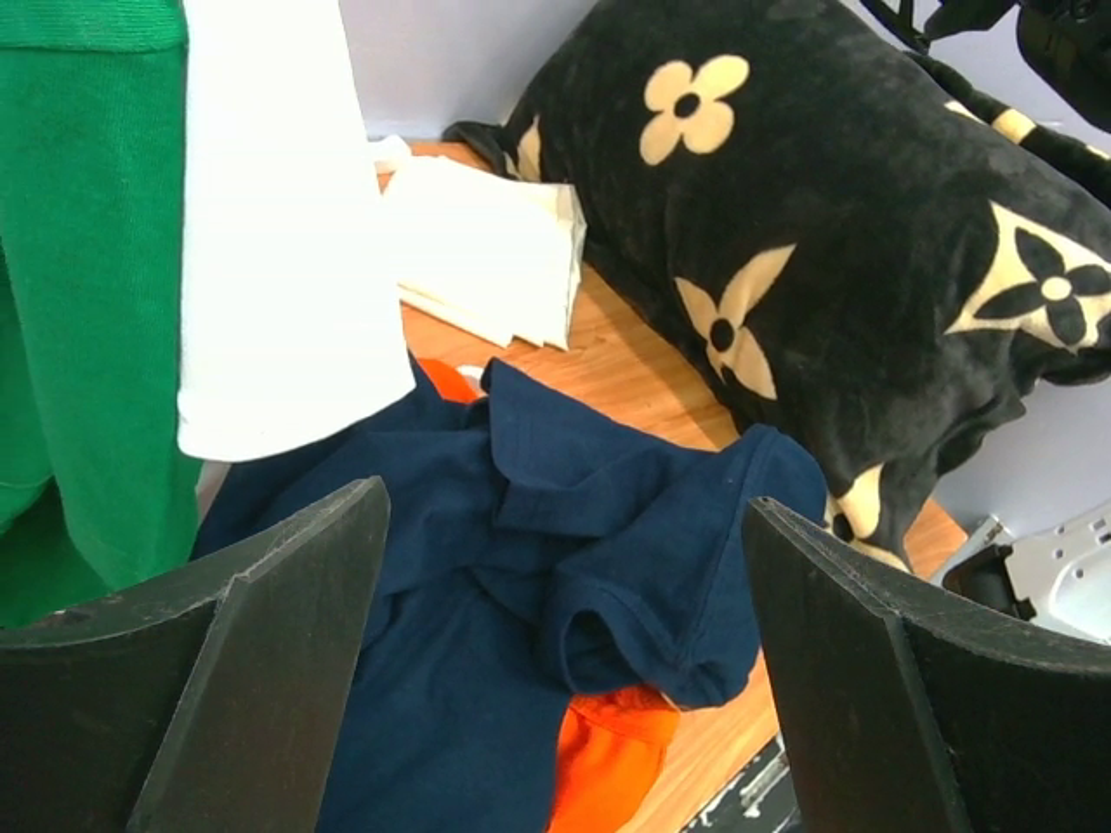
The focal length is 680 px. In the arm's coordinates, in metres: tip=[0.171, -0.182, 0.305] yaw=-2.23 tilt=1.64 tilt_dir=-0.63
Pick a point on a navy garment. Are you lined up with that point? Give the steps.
Navy garment: at (565, 556)
Spot straight below the gripper: (407, 737)
Offset right in the image ≈ 0.052 m
Offset up in the image ≈ 0.078 m
Image right, in the arm's axes = (cos(yaw), sin(yaw)) = (cos(-2.23), sin(-2.23)) = (-0.612, -0.790)
Image up, in the arm's axes = (-sin(yaw), cos(yaw)) = (0.790, -0.612)
Move = offset right × image right + offset up × image up = 0.052 × (-0.612, -0.790) + 0.078 × (0.790, -0.612) = (0.030, -0.089) m
Target = tip + move = (0.171, -0.182) + (0.030, -0.089) = (0.201, -0.271) m
Length of the move = √(0.030² + (-0.089)²) = 0.094 m
Lined up (within 0.02 m)? 0.094 ≥ 0.02, so no
